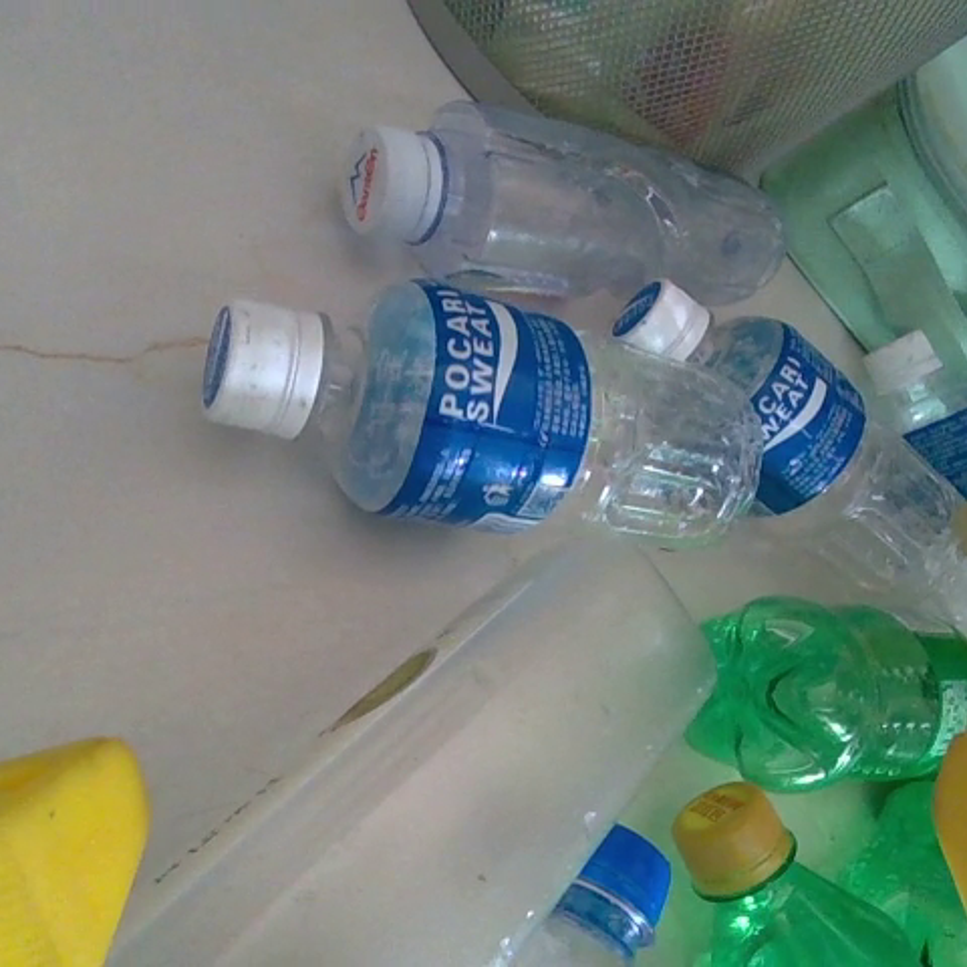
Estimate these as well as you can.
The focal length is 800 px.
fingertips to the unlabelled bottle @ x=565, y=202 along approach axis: 20.3 centimetres
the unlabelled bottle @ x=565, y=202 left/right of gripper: right
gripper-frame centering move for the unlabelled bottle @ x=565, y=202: right 1.0 centimetres, up 4.3 centimetres
